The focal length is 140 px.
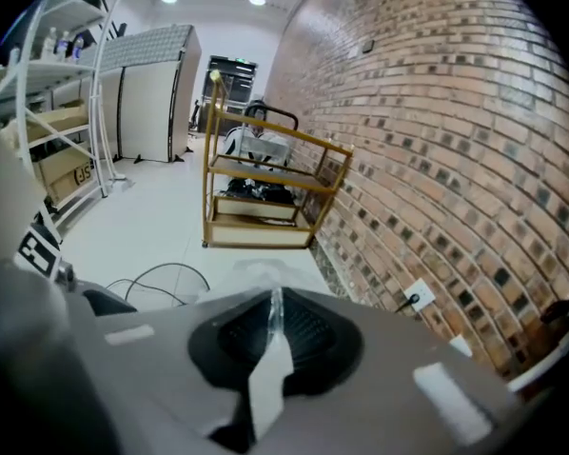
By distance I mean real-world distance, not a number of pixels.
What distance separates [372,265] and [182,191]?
1478mm

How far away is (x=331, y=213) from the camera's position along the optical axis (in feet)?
2.75

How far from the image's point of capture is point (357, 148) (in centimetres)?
64.4

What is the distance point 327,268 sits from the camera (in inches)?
31.80

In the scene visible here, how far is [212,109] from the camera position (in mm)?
381

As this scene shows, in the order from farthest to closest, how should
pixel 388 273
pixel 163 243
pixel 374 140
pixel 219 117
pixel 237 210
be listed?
1. pixel 237 210
2. pixel 163 243
3. pixel 374 140
4. pixel 388 273
5. pixel 219 117

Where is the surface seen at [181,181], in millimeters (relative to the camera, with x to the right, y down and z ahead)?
(-1052, -462, 1231)

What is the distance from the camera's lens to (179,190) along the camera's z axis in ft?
3.58

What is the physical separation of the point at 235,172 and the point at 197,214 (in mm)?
600

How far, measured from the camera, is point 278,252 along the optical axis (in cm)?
89.6

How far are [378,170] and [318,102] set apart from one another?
0.92 meters

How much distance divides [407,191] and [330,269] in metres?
0.55

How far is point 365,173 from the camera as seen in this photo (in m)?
0.61

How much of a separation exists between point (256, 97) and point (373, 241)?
476.1 centimetres

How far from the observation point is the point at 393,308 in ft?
1.45

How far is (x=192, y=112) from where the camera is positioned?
2991 millimetres

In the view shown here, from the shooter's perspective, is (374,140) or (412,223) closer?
(412,223)

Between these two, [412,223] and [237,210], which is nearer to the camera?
[412,223]

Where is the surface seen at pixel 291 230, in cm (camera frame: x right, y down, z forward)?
(4.1, 1.9, 83.0)

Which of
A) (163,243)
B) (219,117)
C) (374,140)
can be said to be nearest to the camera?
(219,117)

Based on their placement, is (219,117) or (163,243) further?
(163,243)

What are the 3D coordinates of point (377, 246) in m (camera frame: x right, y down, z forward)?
(0.390, 0.081, 0.549)

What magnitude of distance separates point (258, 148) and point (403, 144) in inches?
46.67
